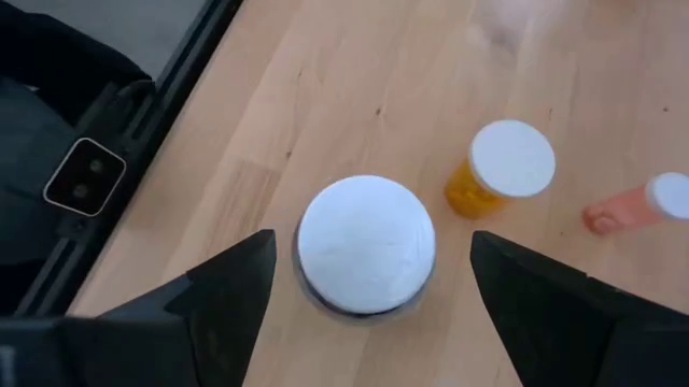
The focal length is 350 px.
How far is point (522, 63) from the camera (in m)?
0.279
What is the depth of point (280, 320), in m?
0.220
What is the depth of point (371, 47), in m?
0.283
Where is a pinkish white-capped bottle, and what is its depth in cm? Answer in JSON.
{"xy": [654, 202], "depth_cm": 18.7}
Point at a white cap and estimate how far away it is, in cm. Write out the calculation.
Location: (510, 151)
Edge pixels: (469, 159), (554, 159)
Apparent size = 554 − 469 = 85 px
True size ≈ 4.6 cm
Depth = focal length × true size ÷ apparent size = 350 × 4.6 ÷ 85 = 18.9 cm
